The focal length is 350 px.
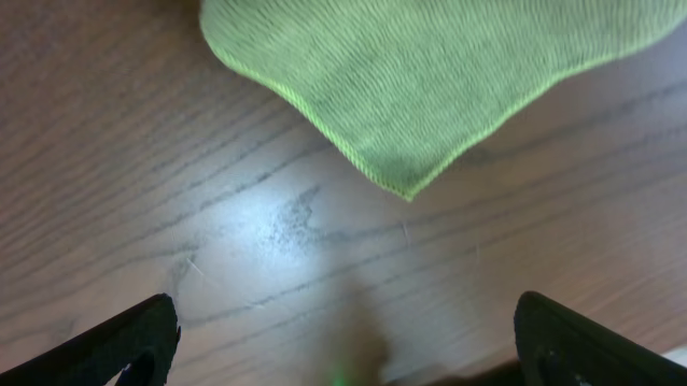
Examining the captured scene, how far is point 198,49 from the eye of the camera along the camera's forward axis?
137 millimetres

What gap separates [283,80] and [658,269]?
0.259 metres

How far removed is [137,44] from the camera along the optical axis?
5.26 inches

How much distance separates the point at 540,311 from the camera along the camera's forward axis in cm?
8.4

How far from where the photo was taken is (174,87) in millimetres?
142

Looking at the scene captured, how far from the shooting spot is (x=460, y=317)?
0.737 feet

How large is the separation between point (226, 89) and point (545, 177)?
162mm

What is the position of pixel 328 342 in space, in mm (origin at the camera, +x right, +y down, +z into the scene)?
(-9, 95, 222)

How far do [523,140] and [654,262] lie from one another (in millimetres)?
138

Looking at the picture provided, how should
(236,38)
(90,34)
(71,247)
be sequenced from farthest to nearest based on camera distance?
(71,247), (90,34), (236,38)

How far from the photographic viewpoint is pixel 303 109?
0.146 meters

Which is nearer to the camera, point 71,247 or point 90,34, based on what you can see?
point 90,34

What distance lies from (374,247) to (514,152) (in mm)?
86

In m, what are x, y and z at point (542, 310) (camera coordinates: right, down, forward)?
(0.048, 0.028, 0.084)

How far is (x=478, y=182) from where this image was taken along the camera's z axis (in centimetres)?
17.9

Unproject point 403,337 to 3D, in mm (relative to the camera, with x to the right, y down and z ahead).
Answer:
(39, 94, 227)

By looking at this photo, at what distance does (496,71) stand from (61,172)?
198 millimetres

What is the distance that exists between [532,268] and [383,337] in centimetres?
10.1

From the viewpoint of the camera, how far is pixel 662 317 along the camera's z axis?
246mm

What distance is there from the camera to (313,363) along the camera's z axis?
23.1 cm

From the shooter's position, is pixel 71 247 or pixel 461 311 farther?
pixel 461 311

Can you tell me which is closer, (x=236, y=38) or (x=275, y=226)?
(x=236, y=38)

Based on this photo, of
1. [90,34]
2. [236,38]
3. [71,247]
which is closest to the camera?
[236,38]
